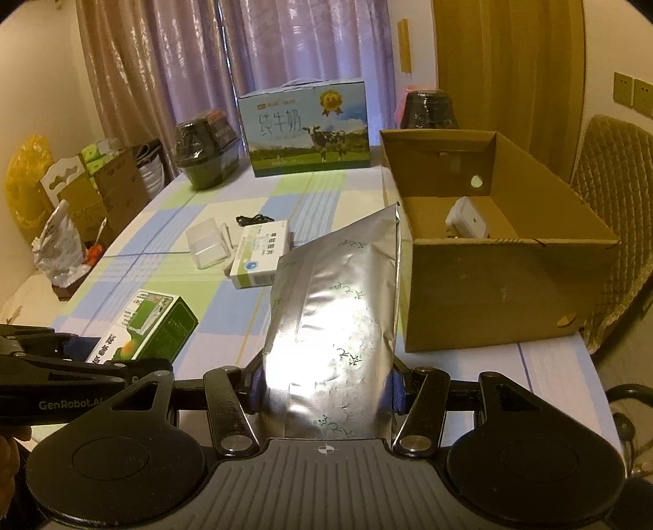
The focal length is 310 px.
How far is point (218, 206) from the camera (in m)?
0.596
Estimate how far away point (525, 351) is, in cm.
26.2
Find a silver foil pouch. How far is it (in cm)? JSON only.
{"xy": [334, 297], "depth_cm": 12.5}
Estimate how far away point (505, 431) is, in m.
0.055
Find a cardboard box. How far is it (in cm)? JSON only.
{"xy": [529, 282], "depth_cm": 21.6}
